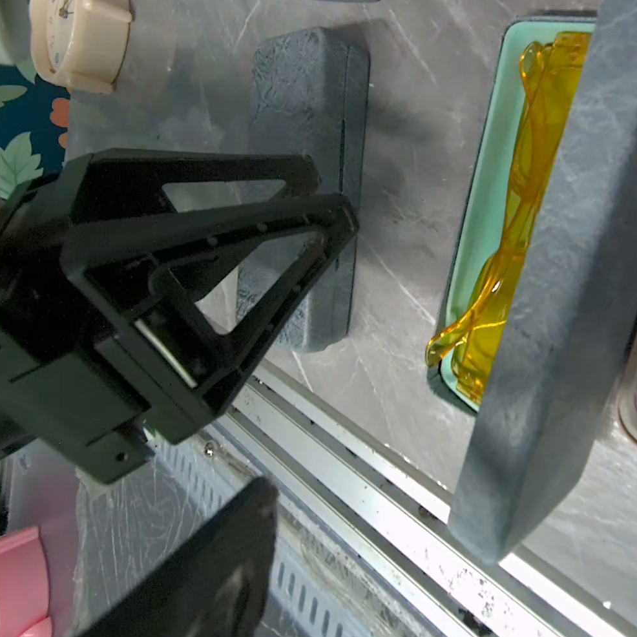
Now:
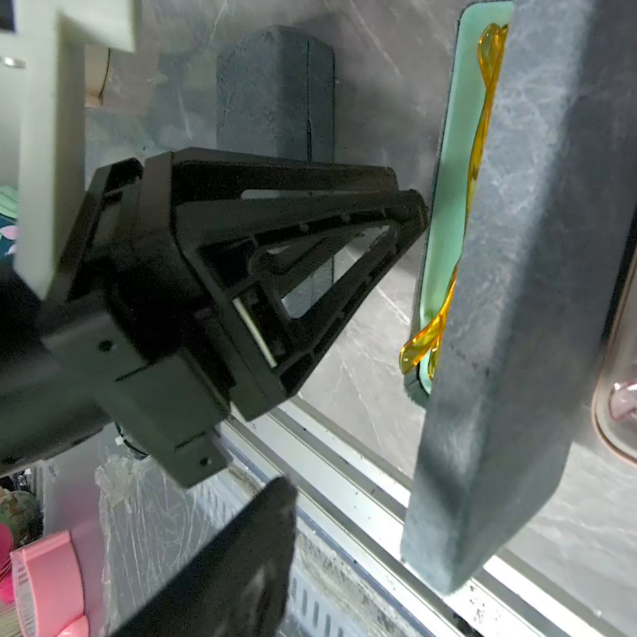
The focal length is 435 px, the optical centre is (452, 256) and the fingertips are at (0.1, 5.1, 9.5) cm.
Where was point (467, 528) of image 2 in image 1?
[518, 498]
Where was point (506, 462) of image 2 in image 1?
[553, 440]
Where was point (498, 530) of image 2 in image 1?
[539, 507]
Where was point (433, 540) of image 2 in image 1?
[486, 509]
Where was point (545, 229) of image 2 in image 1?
[612, 223]
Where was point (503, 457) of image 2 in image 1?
[552, 434]
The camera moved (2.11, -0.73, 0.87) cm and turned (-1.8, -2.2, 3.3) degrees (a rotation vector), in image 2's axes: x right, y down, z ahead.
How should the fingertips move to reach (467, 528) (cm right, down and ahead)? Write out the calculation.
In image 1: (518, 498)
Lens distortion: small
Corrected for the turn = (518, 498) rotated by (1.8, 2.2, -3.3) degrees = (547, 477)
Shift in x = 547 - 467 = 80 px
Pixels from centre = 547 - 452 = 95 px
Depth = (focal length × move right - pixels from centre × move ahead) / shift = (435 × 2.11 - 95 × 0.87) / 80 = (917.85 - 82.65) / 80 = 835.2 / 80 = 10.4 cm
Right of the camera ≈ 0.3 cm
Down from the camera ≈ 6.1 cm
Offset = (right, down, depth) - fingertips = (0.3, 6.1, 10.4) - (0.1, 5.1, 9.5) = (0.2, 1.0, 0.9) cm
Between the fingers? maybe
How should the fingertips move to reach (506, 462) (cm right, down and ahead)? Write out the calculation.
In image 1: (553, 440)
Lens distortion: small
Corrected for the turn = (553, 440) rotated by (1.8, 2.2, -3.3) degrees = (579, 419)
Shift in x = 579 - 506 = 73 px
Pixels from centre = 579 - 452 = 127 px
Depth = (focal length × move right - pixels from centre × move ahead) / shift = (435 × 2.11 - 127 × 0.87) / 73 = (917.85 - 110.49) / 73 = 807.36 / 73 = 11.1 cm
Right of the camera ≈ 1.4 cm
Down from the camera ≈ 4.9 cm
Offset = (right, down, depth) - fingertips = (1.4, 4.9, 11.1) - (0.1, 5.1, 9.5) = (1.3, -0.2, 1.6) cm
Between the fingers? maybe
